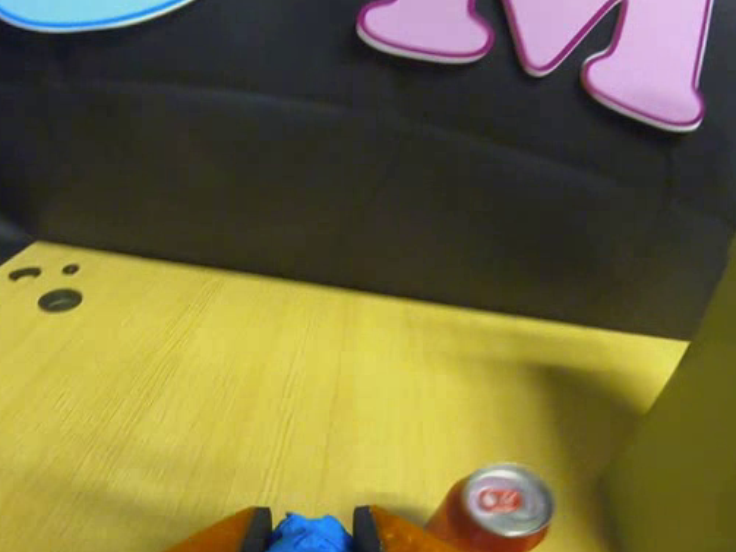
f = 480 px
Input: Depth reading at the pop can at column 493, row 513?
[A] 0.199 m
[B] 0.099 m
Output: A
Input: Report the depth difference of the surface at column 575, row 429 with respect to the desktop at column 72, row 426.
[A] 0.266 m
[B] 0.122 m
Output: B
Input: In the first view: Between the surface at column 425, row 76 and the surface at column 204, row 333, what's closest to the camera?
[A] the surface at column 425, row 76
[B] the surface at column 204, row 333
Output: A
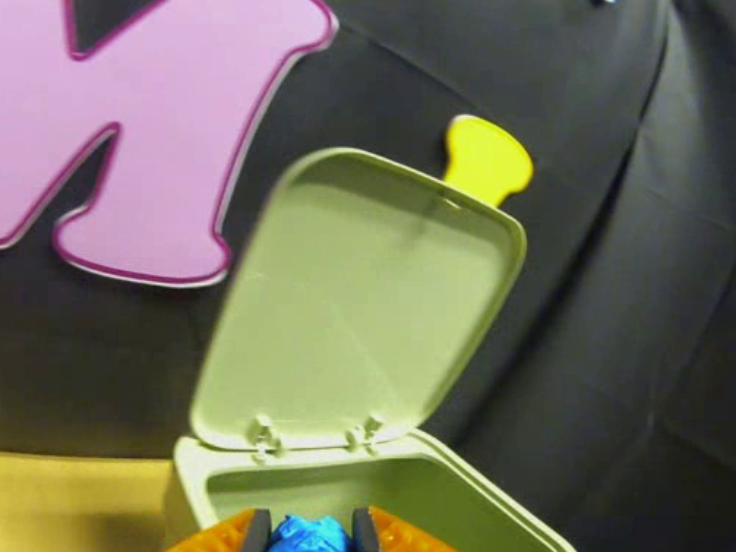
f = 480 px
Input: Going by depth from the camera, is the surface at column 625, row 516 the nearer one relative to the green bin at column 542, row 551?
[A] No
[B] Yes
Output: A
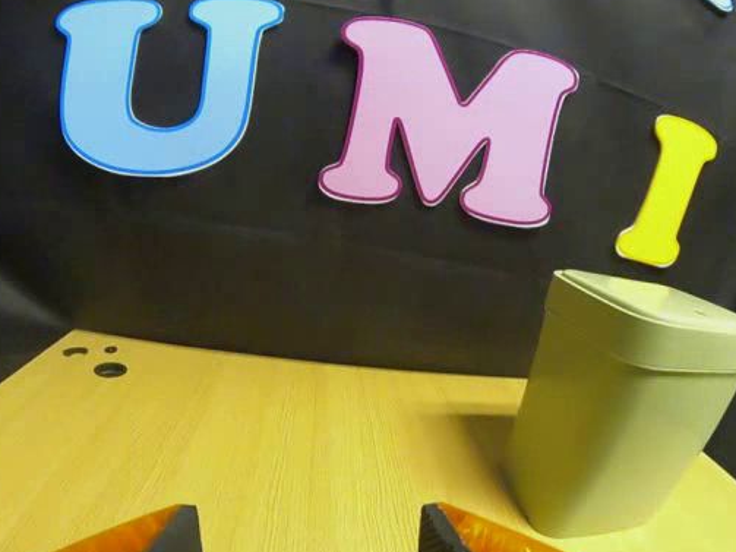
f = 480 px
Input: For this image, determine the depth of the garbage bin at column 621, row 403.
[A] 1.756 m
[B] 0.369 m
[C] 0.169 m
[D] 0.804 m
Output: B
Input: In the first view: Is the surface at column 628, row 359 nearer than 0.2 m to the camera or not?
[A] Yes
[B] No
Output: B
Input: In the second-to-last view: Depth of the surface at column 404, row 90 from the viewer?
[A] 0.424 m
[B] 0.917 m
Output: A
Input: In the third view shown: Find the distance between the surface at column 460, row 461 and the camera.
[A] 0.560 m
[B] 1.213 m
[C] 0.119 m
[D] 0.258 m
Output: A
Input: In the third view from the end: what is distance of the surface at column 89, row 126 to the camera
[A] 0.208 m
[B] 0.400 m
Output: B
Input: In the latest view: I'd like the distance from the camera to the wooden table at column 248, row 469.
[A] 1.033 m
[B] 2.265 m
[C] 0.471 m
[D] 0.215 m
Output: C
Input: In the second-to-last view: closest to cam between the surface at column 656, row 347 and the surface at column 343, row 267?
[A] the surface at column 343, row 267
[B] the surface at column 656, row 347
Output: A
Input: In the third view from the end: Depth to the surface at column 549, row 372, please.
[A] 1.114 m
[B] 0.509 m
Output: B
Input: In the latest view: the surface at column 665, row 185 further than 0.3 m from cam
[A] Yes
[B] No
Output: A
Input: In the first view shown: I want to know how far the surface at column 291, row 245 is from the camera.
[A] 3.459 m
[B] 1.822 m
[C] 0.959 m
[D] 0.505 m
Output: D
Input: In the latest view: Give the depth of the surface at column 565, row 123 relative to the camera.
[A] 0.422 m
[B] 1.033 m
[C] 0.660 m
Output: C
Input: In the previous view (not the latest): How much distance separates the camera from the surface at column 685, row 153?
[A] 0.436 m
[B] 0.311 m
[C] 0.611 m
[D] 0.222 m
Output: C
